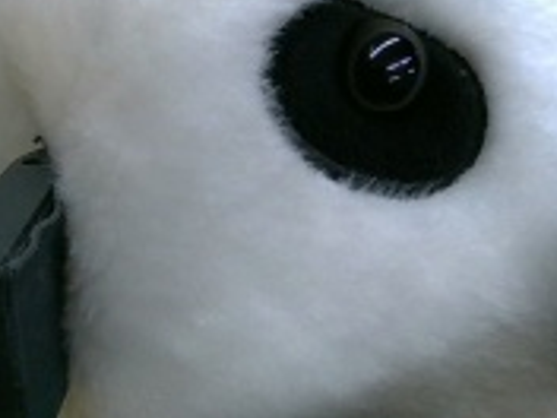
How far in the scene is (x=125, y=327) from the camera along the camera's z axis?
80mm

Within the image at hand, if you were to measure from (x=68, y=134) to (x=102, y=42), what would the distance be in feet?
0.041

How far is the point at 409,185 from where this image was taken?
0.246 feet

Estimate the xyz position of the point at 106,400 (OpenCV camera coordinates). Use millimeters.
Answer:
(-21, 23, 83)

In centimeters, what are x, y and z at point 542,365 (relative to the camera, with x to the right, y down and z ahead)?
(3.1, 1.8, 8.3)

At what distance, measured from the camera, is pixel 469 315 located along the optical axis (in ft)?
0.251

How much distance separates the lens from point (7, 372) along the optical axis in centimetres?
7.0

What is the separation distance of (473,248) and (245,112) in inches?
1.13

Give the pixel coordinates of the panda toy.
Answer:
(308, 118)

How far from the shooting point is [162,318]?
0.253 feet

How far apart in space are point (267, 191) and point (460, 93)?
23 mm

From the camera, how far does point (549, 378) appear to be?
0.084 metres

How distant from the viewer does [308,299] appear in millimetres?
74

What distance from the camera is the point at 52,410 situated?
8.0cm
